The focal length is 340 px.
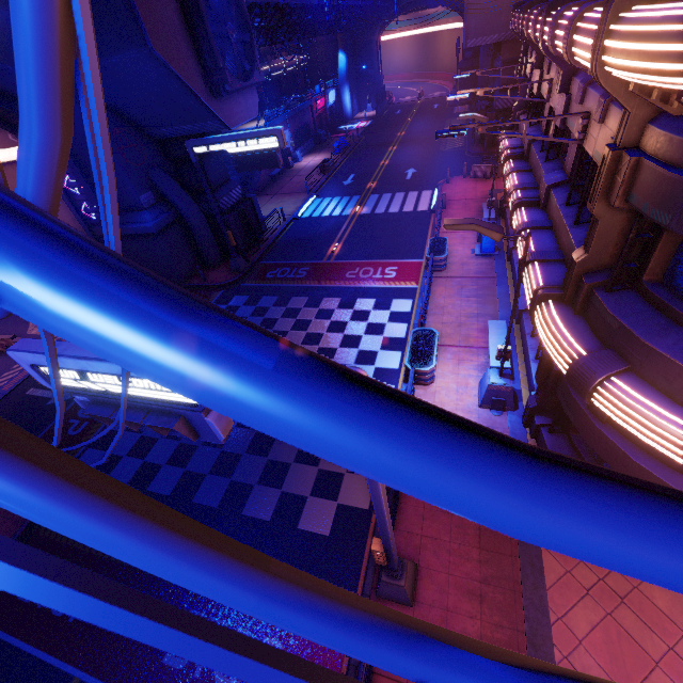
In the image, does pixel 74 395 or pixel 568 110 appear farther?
pixel 568 110

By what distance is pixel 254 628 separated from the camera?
8.08 metres

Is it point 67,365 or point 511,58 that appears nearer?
point 67,365

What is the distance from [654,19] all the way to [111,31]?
1757cm

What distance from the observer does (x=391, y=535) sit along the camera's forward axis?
19.8ft

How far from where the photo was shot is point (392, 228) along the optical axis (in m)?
22.7

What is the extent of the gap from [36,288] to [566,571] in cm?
1052

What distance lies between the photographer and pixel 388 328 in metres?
15.3

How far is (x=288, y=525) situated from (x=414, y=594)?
372 centimetres

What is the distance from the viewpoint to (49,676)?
8.05 metres

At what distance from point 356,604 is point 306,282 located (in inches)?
737

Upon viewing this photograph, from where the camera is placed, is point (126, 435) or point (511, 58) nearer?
point (126, 435)

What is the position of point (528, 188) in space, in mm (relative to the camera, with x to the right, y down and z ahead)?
(6611, -5406, 12055)

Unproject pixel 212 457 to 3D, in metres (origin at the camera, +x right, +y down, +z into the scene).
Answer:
(-4.44, 4.00, 11.80)

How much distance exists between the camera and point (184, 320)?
2.10 ft

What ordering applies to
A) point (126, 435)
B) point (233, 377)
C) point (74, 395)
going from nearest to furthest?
point (233, 377)
point (74, 395)
point (126, 435)

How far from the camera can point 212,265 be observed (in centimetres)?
2227

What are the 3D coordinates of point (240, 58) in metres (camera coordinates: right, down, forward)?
(-5.04, -14.16, 17.06)

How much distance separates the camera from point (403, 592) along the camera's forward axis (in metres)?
7.50

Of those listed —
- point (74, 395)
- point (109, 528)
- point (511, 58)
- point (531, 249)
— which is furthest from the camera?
point (511, 58)

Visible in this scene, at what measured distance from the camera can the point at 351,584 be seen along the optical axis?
840 cm

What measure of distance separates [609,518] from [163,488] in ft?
43.1

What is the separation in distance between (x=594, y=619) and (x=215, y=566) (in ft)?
31.4
